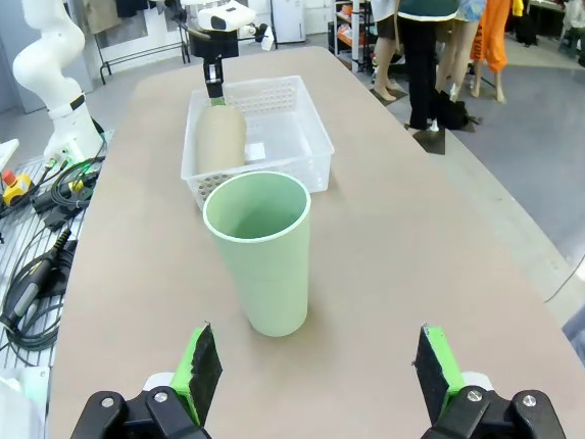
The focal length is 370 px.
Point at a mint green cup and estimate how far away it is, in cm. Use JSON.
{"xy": [256, 214], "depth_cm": 34.3}
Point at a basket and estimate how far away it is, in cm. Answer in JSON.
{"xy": [288, 142], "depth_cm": 65.9}
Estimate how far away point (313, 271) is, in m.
0.446
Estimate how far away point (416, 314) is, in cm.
39.4
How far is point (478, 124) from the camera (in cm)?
245.1
